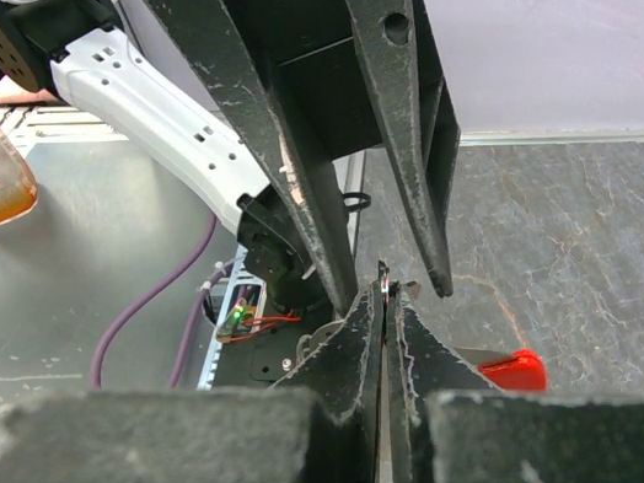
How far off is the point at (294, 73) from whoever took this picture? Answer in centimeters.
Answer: about 18.3cm
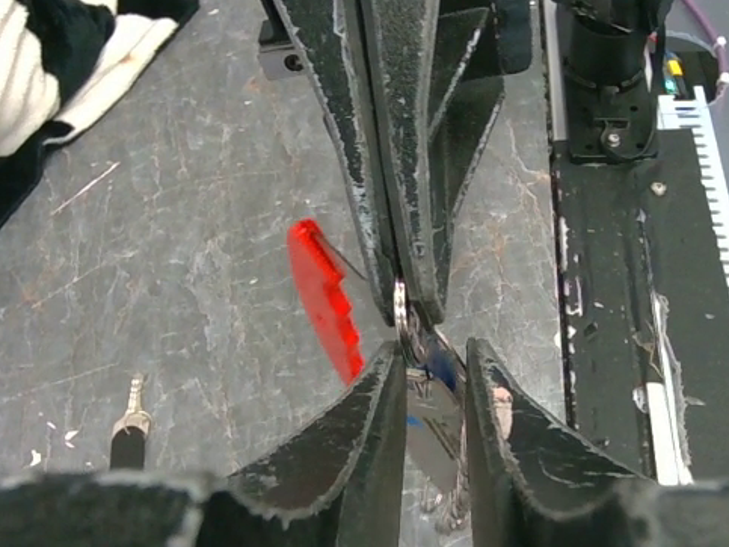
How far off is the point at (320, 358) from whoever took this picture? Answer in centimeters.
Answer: about 45.7cm
